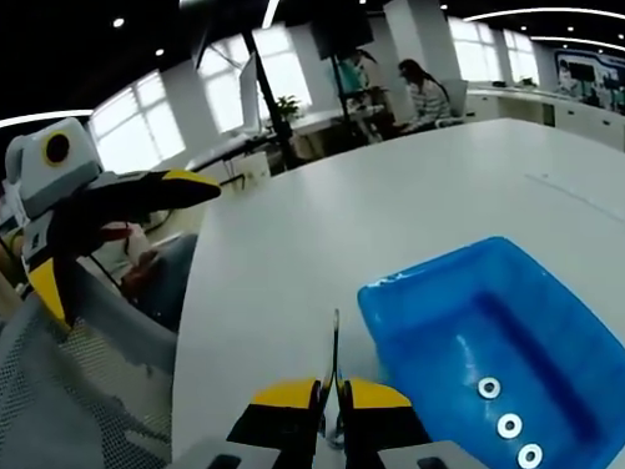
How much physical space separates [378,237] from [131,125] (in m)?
4.68

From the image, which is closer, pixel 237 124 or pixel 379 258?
pixel 379 258

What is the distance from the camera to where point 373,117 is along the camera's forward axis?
225.6 cm

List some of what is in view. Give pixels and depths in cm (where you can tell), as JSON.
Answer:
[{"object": "thin tweezers", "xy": [334, 346]}, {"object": "container", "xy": [513, 369], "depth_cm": 11.8}]

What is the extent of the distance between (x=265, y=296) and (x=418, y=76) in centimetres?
209.8

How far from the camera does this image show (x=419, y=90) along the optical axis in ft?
5.69

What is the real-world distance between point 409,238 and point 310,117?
2622 mm

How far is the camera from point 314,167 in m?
0.66

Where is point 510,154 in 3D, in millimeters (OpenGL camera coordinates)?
(431, 187, -439)

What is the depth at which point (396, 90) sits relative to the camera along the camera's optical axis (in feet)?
12.72

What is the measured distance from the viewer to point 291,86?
3.83 m

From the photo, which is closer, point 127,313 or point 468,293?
point 468,293

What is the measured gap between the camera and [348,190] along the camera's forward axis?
0.46m

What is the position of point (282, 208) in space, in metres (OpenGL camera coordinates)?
(-0.054, 0.046, -0.470)

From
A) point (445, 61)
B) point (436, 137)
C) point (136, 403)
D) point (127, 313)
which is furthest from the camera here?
point (445, 61)

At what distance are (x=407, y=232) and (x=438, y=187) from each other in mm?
140

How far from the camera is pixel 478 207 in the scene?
299 mm

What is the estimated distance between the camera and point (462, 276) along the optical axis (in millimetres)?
168
